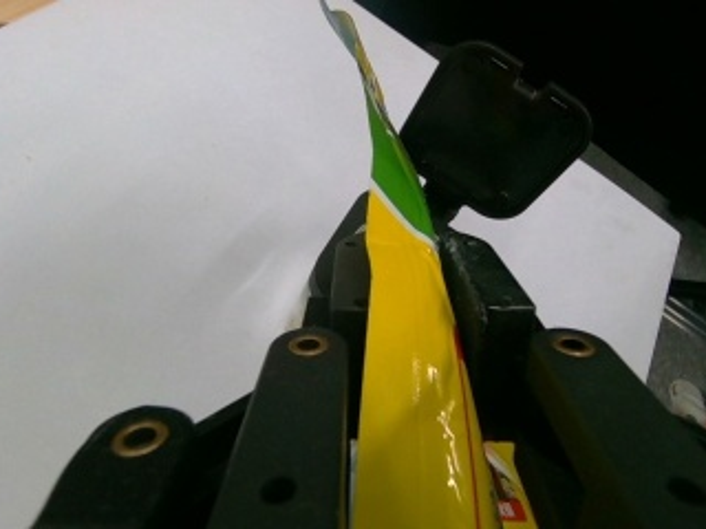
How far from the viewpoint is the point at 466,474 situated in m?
0.068

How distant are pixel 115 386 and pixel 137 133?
16.4 centimetres

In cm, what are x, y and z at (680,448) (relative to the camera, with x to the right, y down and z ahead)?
(3.7, 2.1, 5.3)

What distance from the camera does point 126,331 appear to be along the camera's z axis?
259 mm

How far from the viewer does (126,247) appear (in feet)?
0.913

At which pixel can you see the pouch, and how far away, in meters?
(407, 373), 0.078 meters

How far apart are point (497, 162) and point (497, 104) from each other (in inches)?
1.11

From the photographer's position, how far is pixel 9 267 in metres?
0.255

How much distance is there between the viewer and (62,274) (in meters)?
0.261

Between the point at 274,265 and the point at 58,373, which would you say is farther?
the point at 274,265

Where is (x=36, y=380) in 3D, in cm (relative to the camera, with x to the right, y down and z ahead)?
(-15.6, 5.7, 23.6)

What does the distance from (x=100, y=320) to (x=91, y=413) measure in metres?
0.048

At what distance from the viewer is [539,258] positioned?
14.40 inches

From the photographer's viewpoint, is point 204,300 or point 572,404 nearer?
point 572,404

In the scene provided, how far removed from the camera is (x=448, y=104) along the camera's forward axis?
8.46 inches

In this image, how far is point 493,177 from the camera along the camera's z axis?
0.756 feet

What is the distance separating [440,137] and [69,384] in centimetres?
22.0
